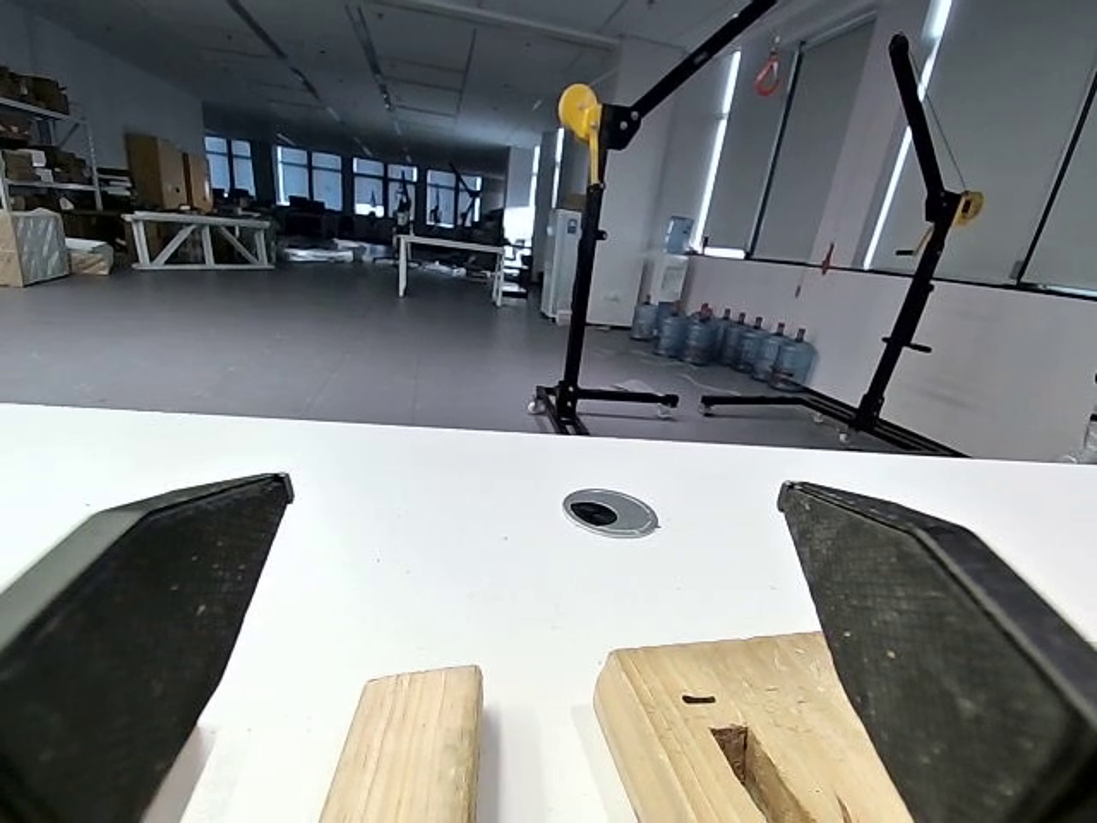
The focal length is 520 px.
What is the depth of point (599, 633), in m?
0.22
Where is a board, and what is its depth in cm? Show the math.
Pixel: (408, 762)
Opposite edges: (345, 744), (479, 744)
Size in pixels = 479 − 345 = 134 px
True size ≈ 3.5 cm
Distance = focal length × true size / size in pixels = 520 × 3.5 / 134 = 13.6 cm
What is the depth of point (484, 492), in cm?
32.5
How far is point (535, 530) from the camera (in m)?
0.29
